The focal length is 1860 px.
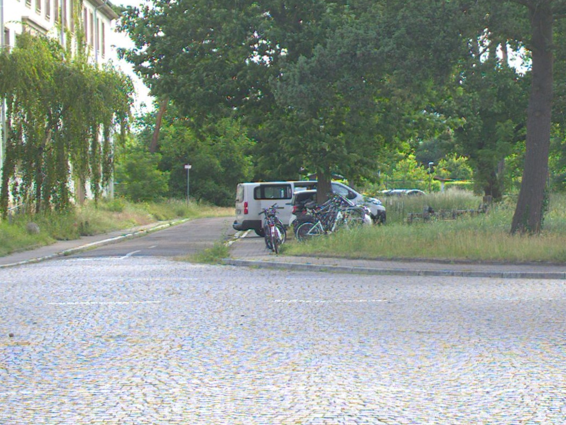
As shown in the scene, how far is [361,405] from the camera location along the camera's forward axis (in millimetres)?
12982

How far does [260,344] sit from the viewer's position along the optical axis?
17.8 metres

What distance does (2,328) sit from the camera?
20.7m

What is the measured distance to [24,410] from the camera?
1290 centimetres

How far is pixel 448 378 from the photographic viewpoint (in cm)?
1470

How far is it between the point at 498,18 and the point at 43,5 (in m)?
37.6

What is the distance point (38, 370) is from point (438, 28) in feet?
77.5

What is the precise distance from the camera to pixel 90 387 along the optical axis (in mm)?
14172

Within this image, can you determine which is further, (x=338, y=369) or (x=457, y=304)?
(x=457, y=304)

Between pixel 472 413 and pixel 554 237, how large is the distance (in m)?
29.6

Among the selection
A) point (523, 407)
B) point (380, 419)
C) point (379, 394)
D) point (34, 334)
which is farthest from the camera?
point (34, 334)

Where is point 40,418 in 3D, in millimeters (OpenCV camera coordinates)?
(-1599, 1350, 12400)

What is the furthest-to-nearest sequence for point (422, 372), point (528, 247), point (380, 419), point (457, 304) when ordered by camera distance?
point (528, 247) > point (457, 304) > point (422, 372) > point (380, 419)

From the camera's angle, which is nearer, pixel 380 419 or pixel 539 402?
pixel 380 419

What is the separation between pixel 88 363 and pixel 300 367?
6.53 feet

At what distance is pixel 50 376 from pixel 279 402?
2.88 m

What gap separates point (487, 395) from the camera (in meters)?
13.5

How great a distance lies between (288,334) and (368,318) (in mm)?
2758

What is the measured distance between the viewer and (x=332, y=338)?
1862 cm

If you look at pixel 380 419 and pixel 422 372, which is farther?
pixel 422 372

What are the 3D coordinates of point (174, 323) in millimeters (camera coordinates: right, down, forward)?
(-1213, 1227, 20911)

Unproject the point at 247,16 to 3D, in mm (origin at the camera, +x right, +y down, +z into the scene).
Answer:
(-984, -5406, 51968)

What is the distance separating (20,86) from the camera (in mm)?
64276
